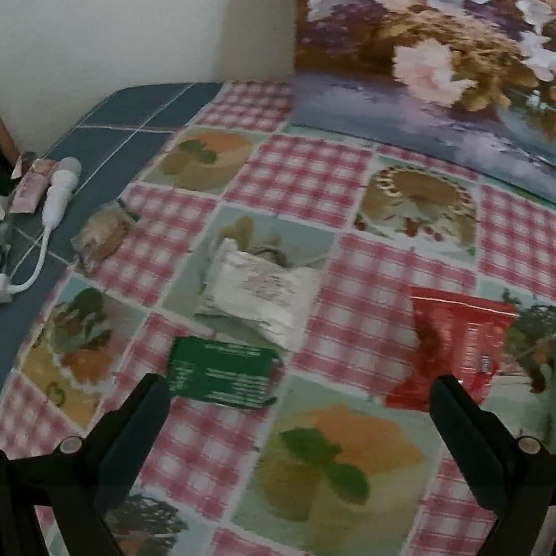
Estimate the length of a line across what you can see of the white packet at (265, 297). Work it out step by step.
True span ~ 8.4 cm
Edge pixels: (207, 277), (310, 313)
Apparent span = sqrt((310 - 207)**2 + (313 - 277)**2) = 109 px
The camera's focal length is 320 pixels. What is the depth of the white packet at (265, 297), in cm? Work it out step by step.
Distance from the camera = focal length * true span / apparent span = 320 * 8.4 / 109 = 24.7 cm
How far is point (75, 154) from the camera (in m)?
0.402
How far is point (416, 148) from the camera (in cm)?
32.6
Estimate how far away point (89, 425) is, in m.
0.203
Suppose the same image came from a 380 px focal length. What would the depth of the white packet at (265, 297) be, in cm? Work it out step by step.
Distance from the camera = focal length * true span / apparent span = 380 * 8.4 / 109 = 29.3 cm
